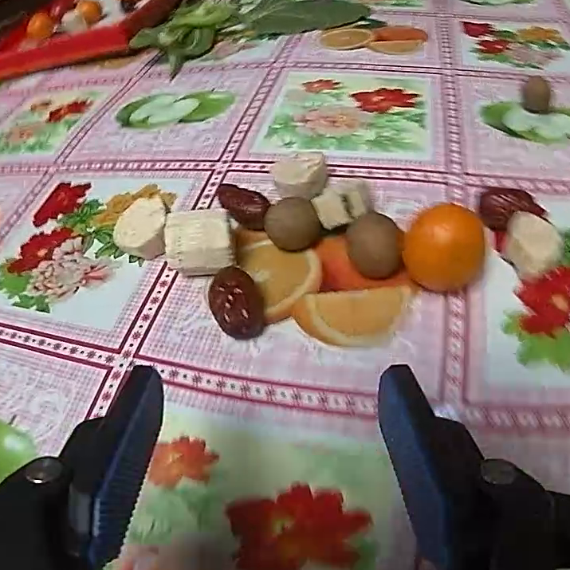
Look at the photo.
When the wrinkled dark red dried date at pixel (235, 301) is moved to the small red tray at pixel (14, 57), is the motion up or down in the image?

up

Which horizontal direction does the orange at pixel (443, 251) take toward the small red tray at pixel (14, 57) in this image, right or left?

left

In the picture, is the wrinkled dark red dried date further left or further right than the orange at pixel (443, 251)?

left

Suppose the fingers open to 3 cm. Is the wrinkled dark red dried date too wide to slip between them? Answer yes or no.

no

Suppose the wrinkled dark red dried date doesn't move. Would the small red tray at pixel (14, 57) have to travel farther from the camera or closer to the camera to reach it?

closer

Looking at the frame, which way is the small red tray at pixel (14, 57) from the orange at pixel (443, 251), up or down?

up

